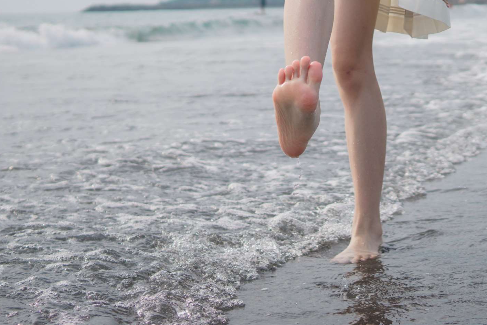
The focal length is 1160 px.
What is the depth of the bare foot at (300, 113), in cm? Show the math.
Endpoints: (301, 57), (295, 157)
Actual size ≈ 19.6 cm
Size in pixels = √((301 - 295)² + (157 - 57)²) = 100 px
Distance from the camera = focal length × actual size / size in pixels = 1160 × 19.6 / 100 = 227.4 cm
